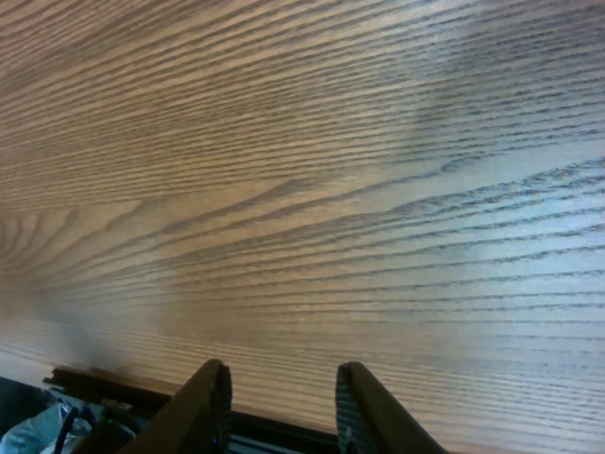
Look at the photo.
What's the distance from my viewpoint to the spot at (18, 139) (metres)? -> Close to 0.275 metres.
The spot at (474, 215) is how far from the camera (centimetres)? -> 17.6 centimetres, roughly.
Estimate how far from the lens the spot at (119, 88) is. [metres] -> The spot at (119, 88) sits about 0.214 metres away.
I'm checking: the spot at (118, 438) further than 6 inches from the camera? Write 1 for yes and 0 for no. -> 1
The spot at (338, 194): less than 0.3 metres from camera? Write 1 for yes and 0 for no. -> 1
